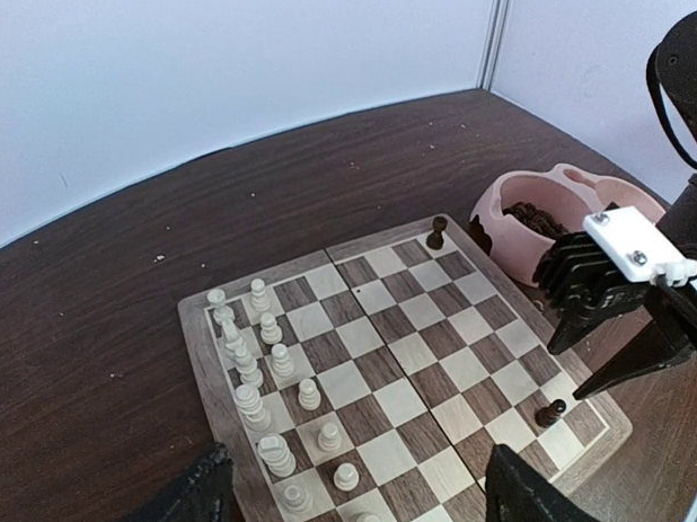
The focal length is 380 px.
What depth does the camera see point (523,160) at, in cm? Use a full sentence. Point (523,160) is at a depth of 55.1 cm.
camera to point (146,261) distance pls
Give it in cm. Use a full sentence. Point (146,261) sits 37.3 cm from the camera.
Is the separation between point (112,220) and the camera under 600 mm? yep
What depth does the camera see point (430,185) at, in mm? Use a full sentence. From the viewpoint of this photo, point (430,185) is 482 mm away.
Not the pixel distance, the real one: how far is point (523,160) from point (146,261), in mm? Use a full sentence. Measured point to point, point (523,160) and point (146,261) are 555 mm apart.
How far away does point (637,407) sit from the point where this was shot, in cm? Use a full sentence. Measured from the camera, point (637,407) is 26.4 cm away.
